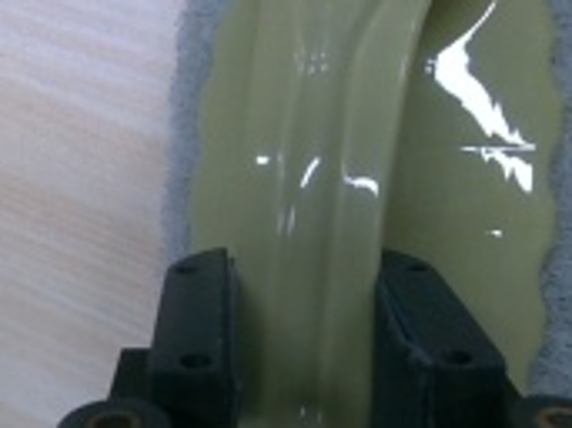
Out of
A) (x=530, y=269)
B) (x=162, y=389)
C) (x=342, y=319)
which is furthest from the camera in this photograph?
(x=530, y=269)

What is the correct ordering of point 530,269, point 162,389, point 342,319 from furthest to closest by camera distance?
point 530,269 > point 342,319 > point 162,389

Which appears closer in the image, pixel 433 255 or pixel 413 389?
pixel 413 389

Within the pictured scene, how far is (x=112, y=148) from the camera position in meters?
0.184

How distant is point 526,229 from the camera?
0.130m

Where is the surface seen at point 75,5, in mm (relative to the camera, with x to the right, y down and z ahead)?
(-53, -52, 183)

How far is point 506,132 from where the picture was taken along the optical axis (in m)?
0.133

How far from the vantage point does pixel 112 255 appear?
185mm

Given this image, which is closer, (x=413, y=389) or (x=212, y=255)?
(x=413, y=389)

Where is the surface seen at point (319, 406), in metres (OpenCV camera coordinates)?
(0.005, 0.028, 0.104)

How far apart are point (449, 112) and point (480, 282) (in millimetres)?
31

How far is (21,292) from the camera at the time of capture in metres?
0.186

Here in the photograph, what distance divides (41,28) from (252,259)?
10.8 centimetres

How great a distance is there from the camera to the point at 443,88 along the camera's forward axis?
13.4 cm

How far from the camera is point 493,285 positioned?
12.9 cm

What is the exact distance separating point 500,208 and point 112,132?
0.099 meters

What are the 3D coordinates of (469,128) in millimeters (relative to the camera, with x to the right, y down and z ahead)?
(32, -15, 133)

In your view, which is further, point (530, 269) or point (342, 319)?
point (530, 269)

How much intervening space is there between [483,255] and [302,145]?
0.044 meters

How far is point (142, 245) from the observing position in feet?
0.606

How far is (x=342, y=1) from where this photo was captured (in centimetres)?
10.9

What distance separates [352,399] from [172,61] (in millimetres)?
109

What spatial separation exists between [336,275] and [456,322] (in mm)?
22
